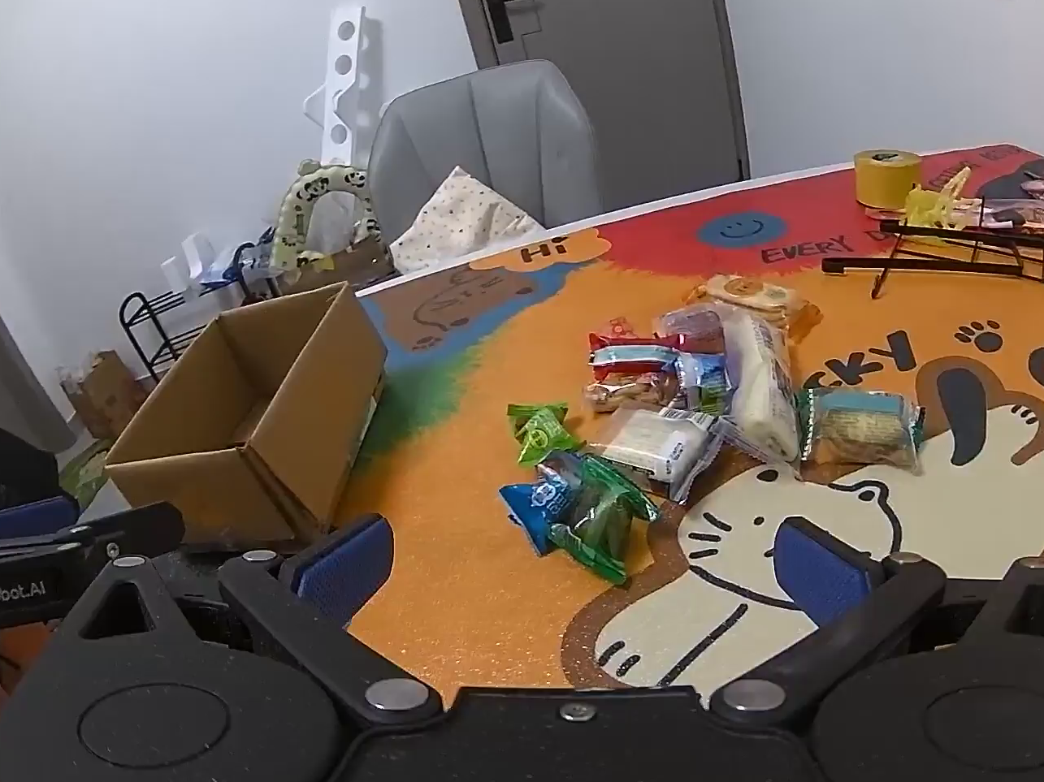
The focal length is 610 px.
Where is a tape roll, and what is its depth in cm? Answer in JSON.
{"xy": [886, 174], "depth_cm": 56.2}
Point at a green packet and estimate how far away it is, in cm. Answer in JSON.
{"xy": [593, 529], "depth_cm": 30.5}
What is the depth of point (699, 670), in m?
0.26
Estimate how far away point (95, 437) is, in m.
2.09
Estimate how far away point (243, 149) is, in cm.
180.7
